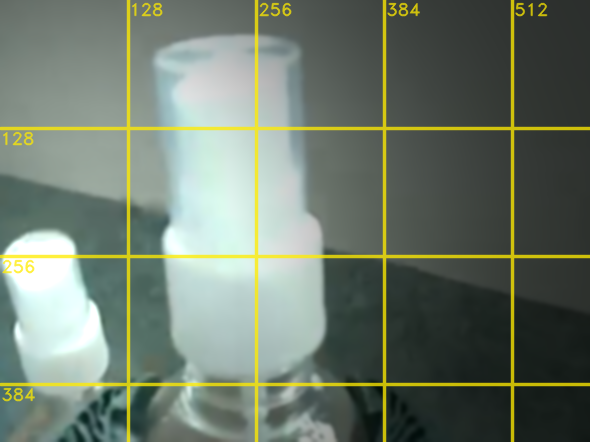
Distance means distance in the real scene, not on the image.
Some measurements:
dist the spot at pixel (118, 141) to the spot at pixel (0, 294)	11.2 cm.
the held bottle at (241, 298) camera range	9.0 cm.
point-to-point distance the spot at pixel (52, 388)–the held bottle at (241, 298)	10.9 cm.
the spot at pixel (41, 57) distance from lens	37.5 cm.
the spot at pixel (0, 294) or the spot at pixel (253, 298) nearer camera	The spot at pixel (253, 298).
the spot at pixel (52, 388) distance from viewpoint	17.5 cm.
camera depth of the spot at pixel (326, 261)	37.9 cm.
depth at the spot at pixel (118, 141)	39.2 cm.
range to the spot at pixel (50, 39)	36.6 cm.
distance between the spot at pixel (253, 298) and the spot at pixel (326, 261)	29.0 cm.
